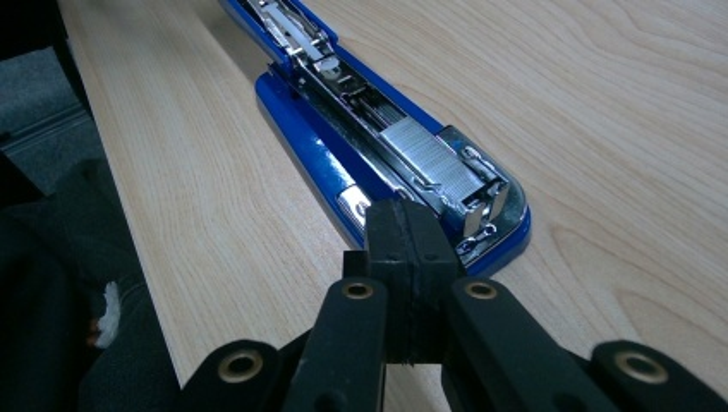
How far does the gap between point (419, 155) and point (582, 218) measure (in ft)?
0.220

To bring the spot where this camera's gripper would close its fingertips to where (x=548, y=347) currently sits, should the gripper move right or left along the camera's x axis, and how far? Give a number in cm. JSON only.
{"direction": "right", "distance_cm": 1.8}

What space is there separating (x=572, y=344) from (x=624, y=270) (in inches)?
1.27

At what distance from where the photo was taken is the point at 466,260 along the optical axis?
0.380ft

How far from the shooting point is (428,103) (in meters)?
0.171

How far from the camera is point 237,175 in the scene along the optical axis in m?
0.161

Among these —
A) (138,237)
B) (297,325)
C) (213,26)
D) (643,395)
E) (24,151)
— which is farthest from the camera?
(24,151)

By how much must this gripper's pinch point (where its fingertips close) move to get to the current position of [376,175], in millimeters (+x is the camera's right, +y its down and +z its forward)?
(-4, -17, 14)

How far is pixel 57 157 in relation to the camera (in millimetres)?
1071

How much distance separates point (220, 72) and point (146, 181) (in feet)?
0.237

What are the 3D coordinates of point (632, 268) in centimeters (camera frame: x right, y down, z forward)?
(8.9, 2.1, 12.2)

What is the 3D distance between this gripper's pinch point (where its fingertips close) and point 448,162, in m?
0.026

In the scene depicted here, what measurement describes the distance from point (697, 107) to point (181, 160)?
0.223 m

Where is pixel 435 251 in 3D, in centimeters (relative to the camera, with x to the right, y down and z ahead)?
(1.5, 1.0, 7.9)

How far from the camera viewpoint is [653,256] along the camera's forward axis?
0.406 ft

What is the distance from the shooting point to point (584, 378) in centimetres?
4.9

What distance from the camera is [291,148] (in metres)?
0.156

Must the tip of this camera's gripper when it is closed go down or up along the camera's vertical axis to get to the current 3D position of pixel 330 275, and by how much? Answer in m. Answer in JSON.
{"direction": "down", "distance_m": 0.018}

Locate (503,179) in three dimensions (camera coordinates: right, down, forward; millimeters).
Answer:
(43, -8, 114)

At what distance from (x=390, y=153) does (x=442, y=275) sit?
5.5 cm

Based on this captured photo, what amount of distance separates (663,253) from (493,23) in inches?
5.45

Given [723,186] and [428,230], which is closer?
[428,230]

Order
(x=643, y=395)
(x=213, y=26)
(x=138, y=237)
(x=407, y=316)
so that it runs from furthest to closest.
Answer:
(x=213, y=26) → (x=138, y=237) → (x=407, y=316) → (x=643, y=395)

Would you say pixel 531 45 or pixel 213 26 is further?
pixel 213 26

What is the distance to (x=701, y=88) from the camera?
0.159m

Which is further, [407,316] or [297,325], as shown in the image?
[297,325]

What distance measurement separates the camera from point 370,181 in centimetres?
13.0
